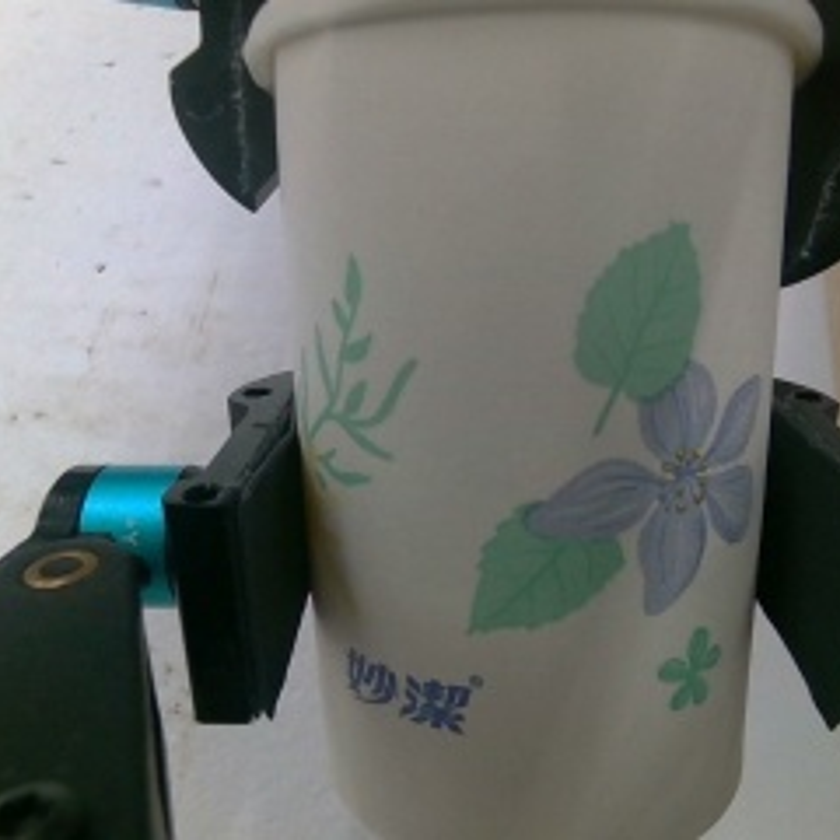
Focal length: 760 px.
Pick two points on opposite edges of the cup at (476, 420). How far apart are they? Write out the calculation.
Actual span ≈ 4.5 cm
Endpoints: (299, 420), (768, 420)
Apparent span = 768 - 299 = 469 px
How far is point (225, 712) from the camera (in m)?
0.070
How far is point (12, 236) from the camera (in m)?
0.218
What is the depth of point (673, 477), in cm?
6.6
